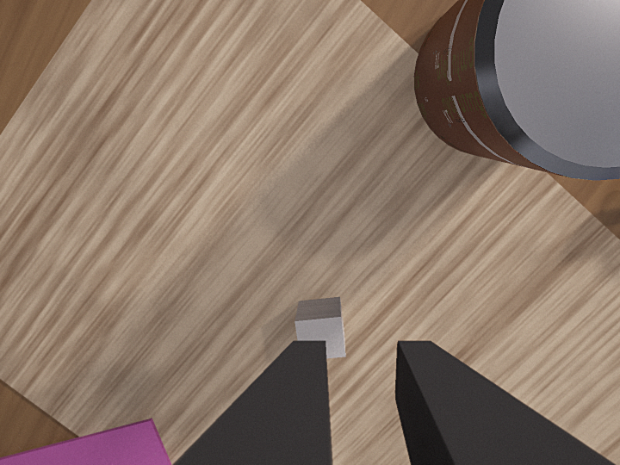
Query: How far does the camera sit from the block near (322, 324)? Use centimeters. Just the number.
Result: 23.6
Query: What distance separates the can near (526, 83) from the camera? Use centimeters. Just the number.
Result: 13.0
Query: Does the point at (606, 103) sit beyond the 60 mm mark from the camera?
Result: Yes
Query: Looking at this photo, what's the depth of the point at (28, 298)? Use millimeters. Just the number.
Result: 270
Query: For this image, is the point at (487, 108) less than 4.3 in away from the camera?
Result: No
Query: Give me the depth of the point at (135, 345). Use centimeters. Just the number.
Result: 27.4
